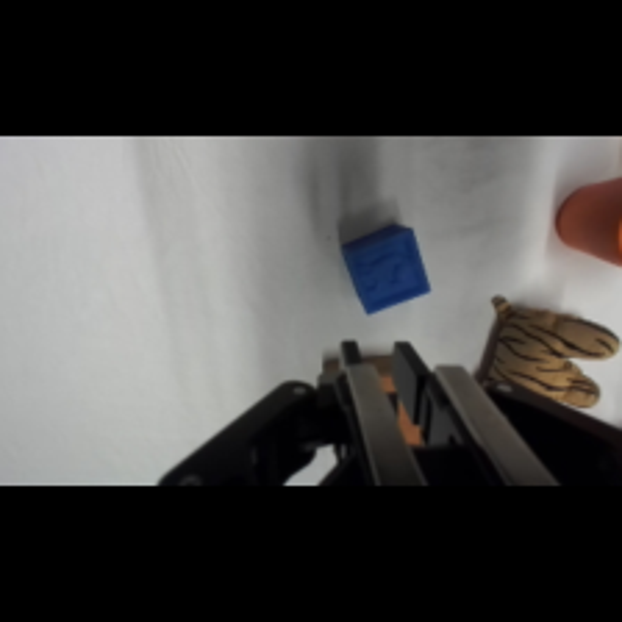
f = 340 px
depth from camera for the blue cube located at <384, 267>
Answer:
Depth: 264 millimeters.
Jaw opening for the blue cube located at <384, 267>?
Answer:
That'd be about 55 millimeters.
